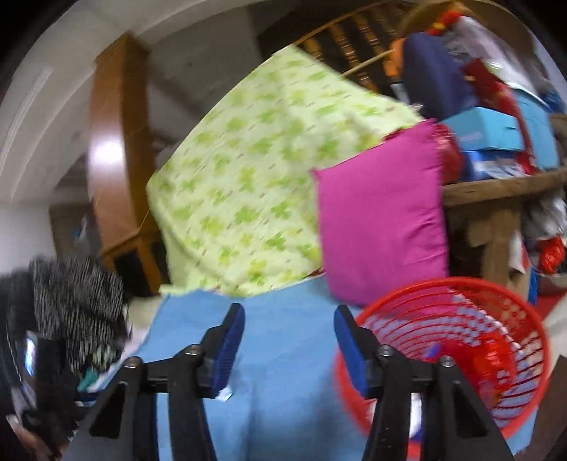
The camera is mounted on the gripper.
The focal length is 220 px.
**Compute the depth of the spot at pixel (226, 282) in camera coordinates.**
1.002 m or so.

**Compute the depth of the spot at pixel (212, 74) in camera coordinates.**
2.205 m or so.

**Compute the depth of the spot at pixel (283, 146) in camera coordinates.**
1.072 m or so.

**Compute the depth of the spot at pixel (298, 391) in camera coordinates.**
0.305 m or so.

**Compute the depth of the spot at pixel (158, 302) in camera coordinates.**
0.925 m or so.

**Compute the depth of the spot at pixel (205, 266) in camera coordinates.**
1.041 m or so.

